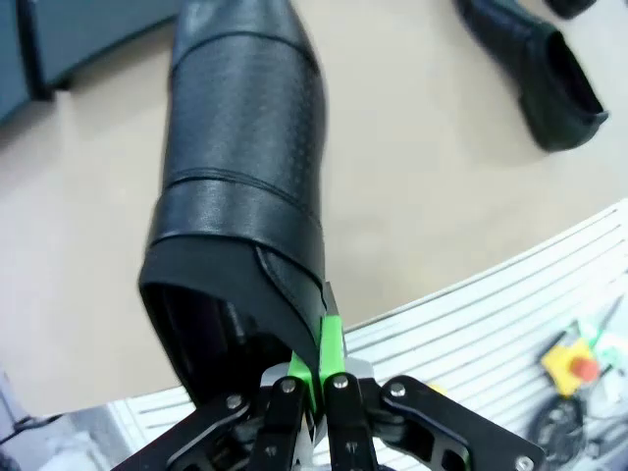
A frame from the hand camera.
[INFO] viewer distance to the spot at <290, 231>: 12.2 cm
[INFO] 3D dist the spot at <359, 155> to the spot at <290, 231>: 25.7 cm
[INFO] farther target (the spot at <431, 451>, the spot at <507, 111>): the spot at <507, 111>
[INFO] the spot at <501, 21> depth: 30.3 cm
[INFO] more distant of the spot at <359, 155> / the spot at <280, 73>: the spot at <359, 155>
